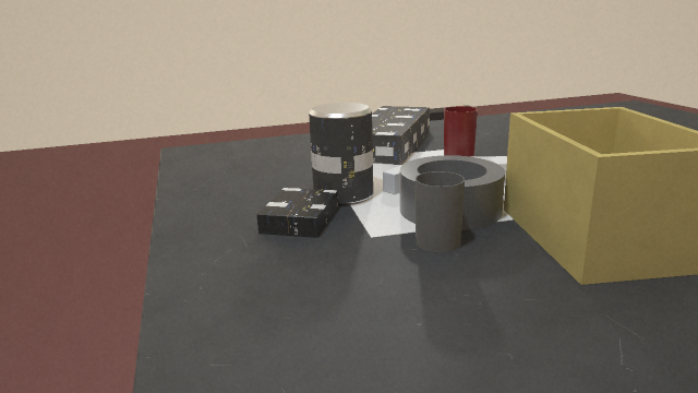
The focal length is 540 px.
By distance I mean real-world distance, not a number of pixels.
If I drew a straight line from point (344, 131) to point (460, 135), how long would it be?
0.205m.
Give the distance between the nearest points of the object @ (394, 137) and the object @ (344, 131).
0.104m.
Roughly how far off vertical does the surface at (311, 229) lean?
0 deg.
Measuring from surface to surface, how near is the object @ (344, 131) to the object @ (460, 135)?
0.138m.
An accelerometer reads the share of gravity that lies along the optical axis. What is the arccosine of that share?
70 deg.
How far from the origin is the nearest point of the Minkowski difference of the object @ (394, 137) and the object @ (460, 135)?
0.057m.
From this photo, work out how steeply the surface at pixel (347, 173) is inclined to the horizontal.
90 deg.
